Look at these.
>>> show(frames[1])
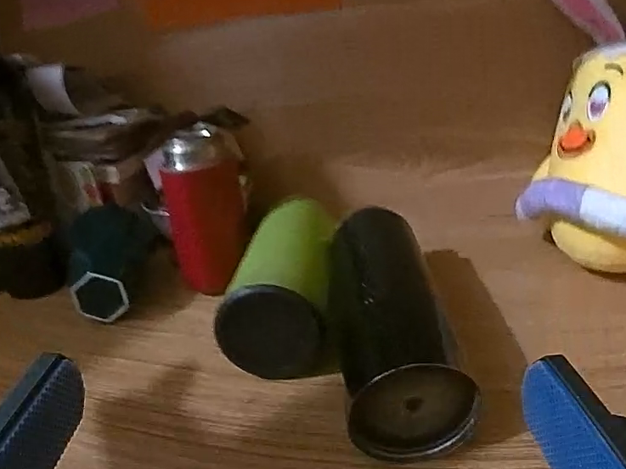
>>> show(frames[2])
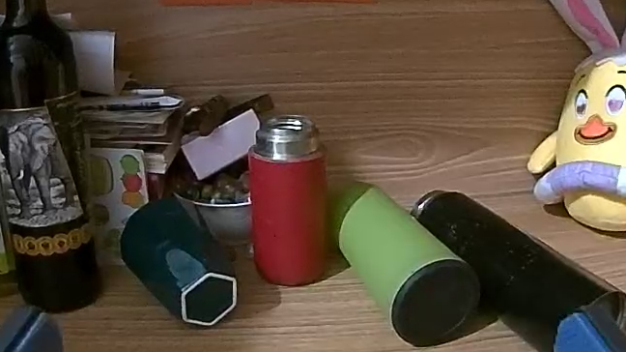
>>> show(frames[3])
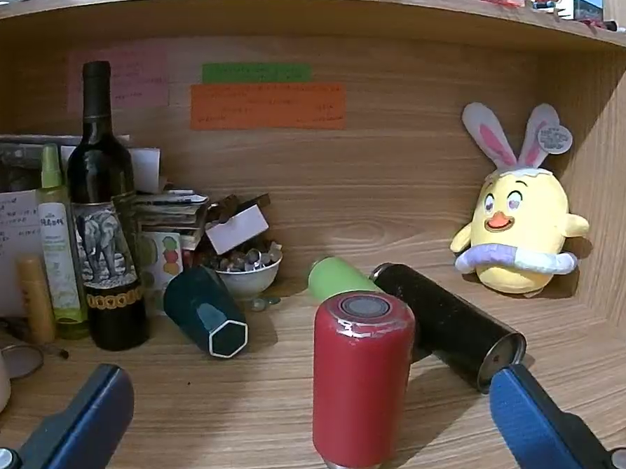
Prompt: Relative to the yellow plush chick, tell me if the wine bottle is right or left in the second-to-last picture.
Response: left

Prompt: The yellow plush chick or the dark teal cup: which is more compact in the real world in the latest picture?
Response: the dark teal cup

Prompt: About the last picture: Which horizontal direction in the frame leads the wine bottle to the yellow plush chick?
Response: right

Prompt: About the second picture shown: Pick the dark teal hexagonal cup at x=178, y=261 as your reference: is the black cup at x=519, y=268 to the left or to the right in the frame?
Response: right

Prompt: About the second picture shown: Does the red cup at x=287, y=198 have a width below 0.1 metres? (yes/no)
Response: yes

